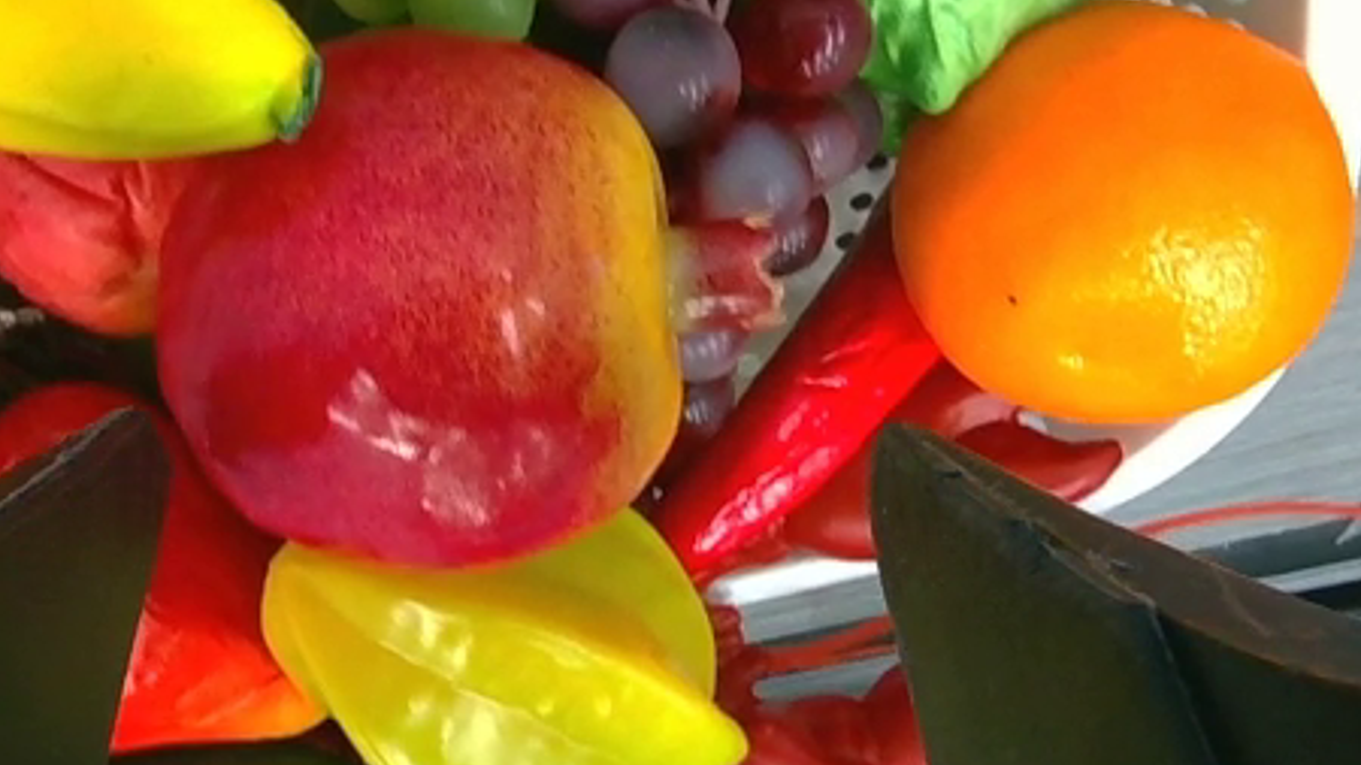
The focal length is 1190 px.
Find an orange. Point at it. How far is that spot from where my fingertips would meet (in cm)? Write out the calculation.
Where the fingertips would meet: pixel (520, 436), depth: about 14.9 cm
Orange: pixel (1126, 222), depth: about 18.6 cm
Forward = object depth - fingertip depth = 18.6 - 14.9 = 3.7 cm
Right of the fingertips: about 9.5 cm
Down from the fingertips: about -2.9 cm
Straight-line distance = sqrt(forward^2 + right^2 + down^2) = sqrt(3.7^2 + 9.5^2 + (-2.9)^2) = 10.6 cm
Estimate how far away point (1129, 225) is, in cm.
18.6
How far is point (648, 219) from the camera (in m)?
0.15
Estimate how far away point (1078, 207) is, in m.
0.19
